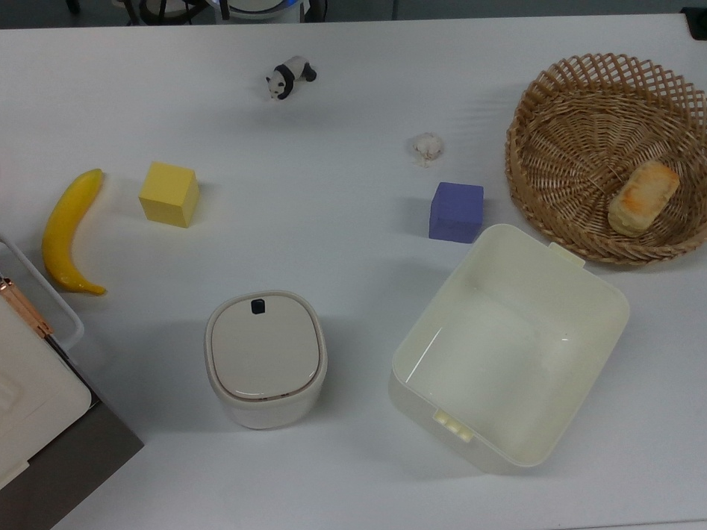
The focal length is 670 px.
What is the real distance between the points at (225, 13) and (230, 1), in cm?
1.4
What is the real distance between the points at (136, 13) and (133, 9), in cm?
1.1
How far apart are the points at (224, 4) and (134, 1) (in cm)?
9.0
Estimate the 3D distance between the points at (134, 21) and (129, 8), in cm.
2.0
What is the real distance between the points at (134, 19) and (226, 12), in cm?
9.4
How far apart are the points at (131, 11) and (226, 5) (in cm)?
9.6
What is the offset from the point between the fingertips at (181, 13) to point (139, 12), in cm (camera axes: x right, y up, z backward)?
-4.2, 0.0, 0.4
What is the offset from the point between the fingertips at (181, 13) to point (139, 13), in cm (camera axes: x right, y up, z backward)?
-4.2, -0.1, 0.4
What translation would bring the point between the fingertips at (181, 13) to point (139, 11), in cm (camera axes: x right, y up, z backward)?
-4.2, 0.1, 0.4
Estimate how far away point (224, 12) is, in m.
0.68
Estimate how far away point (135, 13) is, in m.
0.67
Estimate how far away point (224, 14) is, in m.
0.68
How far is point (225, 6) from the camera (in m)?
0.67
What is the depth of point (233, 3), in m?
0.67
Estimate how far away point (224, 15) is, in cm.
67.9
